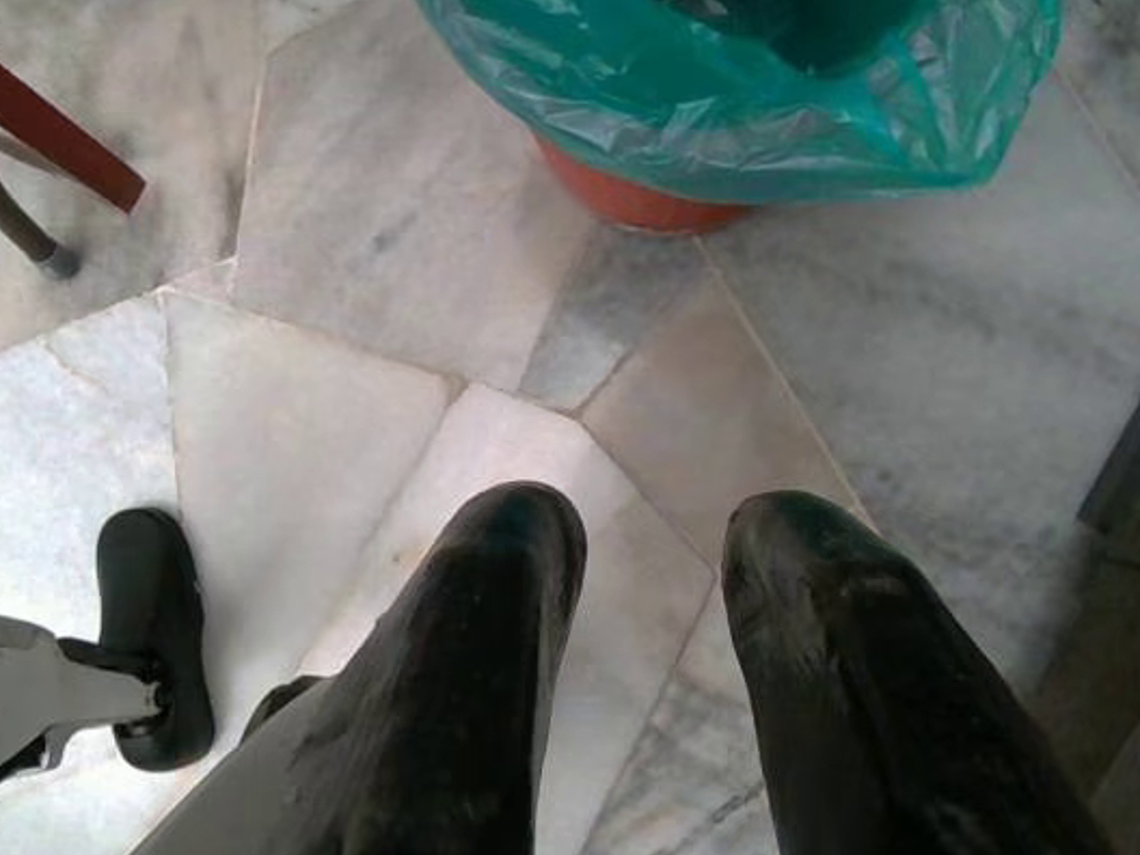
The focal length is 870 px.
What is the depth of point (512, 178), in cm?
63.4
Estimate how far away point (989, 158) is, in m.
0.347
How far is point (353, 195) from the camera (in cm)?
63.6
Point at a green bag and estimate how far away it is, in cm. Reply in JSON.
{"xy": [702, 76], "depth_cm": 34.3}
